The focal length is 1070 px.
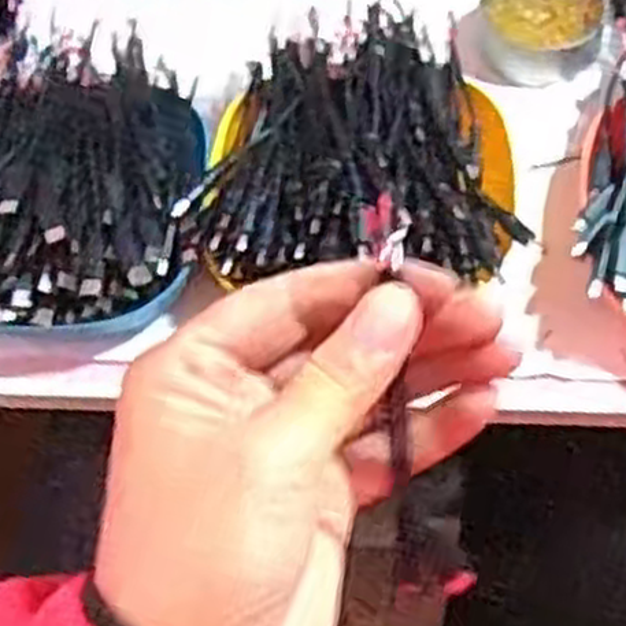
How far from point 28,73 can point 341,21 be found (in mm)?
153

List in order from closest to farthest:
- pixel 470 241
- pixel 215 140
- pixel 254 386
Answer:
pixel 254 386
pixel 470 241
pixel 215 140

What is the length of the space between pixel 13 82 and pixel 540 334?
0.270 m

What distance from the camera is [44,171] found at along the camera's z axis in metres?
0.469

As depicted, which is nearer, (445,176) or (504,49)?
(445,176)

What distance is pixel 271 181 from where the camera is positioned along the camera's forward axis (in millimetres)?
458

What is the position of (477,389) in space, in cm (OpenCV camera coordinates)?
(4.6, 2.1, 30.6)

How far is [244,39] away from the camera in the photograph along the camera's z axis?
1.710 feet

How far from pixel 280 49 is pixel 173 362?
0.826 feet

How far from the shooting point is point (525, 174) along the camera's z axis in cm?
51.1

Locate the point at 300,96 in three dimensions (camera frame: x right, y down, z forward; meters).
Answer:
(-0.006, -0.099, 0.482)

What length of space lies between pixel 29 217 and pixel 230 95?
12.1 centimetres

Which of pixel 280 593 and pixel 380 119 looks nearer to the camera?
pixel 280 593

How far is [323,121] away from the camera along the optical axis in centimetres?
47.0

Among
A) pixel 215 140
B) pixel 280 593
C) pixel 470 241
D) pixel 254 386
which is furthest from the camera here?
pixel 215 140

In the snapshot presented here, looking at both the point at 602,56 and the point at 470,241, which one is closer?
the point at 470,241

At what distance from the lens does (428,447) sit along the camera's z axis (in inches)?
12.26

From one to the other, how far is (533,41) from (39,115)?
251mm

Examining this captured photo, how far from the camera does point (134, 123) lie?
0.498 m

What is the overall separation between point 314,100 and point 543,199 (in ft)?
0.391

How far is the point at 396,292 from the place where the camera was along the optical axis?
28.5cm

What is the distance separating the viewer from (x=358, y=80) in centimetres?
48.7

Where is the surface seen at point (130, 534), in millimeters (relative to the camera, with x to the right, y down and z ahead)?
(-45, 55, 272)
